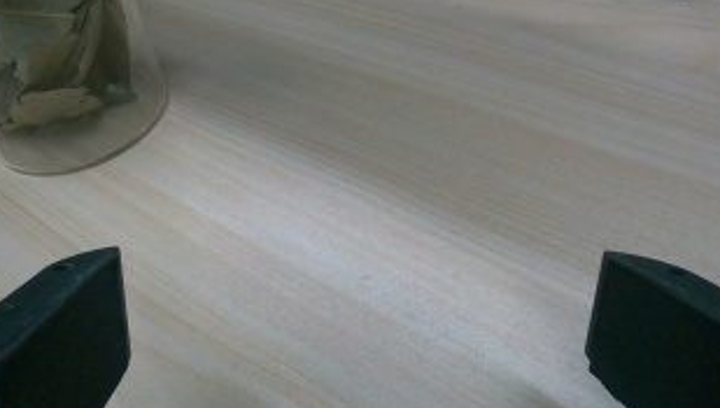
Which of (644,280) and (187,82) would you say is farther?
(187,82)

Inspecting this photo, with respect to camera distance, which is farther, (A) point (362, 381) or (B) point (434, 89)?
(B) point (434, 89)

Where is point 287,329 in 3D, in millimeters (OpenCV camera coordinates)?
(-17, 30, 119)

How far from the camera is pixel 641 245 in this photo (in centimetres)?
13.3

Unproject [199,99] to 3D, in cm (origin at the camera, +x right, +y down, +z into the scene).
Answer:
(-5.8, -3.8, 18.1)

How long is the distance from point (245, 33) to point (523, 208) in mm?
133

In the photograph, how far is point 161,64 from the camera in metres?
0.197

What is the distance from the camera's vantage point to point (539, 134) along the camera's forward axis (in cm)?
16.2

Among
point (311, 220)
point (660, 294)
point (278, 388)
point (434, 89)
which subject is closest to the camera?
point (660, 294)

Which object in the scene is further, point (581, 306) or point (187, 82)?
point (187, 82)

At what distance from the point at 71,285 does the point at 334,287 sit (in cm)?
7.0

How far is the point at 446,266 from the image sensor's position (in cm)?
13.0

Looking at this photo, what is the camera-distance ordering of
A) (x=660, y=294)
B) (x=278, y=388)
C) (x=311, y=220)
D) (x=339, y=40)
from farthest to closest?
1. (x=339, y=40)
2. (x=311, y=220)
3. (x=278, y=388)
4. (x=660, y=294)

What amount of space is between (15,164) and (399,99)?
129 mm

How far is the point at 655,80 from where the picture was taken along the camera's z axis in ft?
0.580

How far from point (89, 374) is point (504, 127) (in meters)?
0.136

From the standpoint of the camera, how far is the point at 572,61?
0.607 ft

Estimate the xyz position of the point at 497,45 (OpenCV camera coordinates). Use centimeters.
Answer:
(5.0, -5.8, 19.4)

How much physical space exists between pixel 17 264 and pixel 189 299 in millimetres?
55

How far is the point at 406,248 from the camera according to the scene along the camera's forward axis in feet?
0.441

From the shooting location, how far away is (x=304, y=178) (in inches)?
6.00

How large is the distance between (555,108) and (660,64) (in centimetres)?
4.4

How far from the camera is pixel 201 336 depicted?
118 mm
